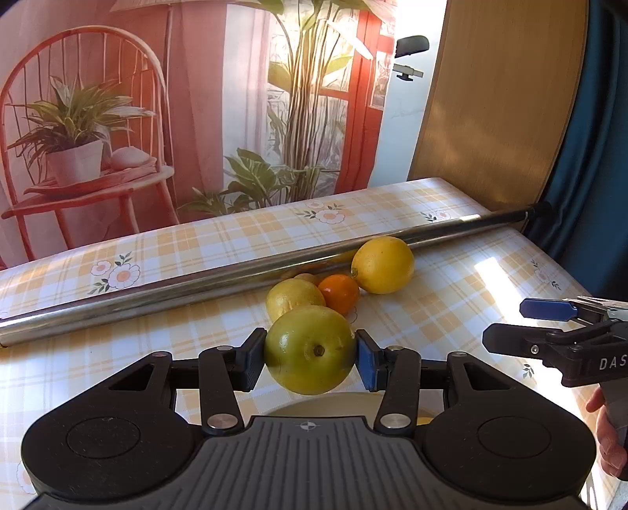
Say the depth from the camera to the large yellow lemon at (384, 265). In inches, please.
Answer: Its depth is about 10.1 in.
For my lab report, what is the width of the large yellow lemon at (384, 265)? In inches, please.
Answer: Roughly 2.4 in.
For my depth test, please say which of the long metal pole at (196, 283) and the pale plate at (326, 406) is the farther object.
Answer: Probably the long metal pole.
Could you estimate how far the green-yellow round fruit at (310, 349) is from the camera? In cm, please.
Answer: Close to 12.4 cm.
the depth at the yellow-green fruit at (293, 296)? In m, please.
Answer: Roughly 0.220 m.
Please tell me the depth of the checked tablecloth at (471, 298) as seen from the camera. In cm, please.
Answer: About 29.3 cm from the camera.
